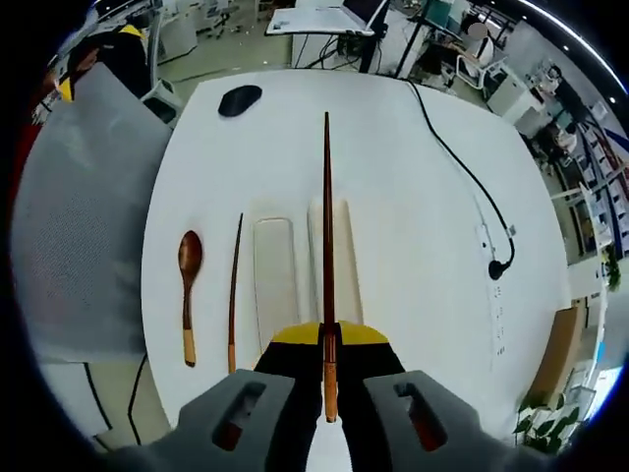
The scene depth at the white tabletop seen at x=414, y=256 is 29 cm.
The camera's distance to the spot at pixel x=490, y=220 comes out to 34 cm.
Seen from the camera, the spot at pixel x=481, y=114 lies further off than the spot at pixel x=390, y=88 by about 7 cm.
Looking through the camera, the spot at pixel x=280, y=146 is about 32 cm away.
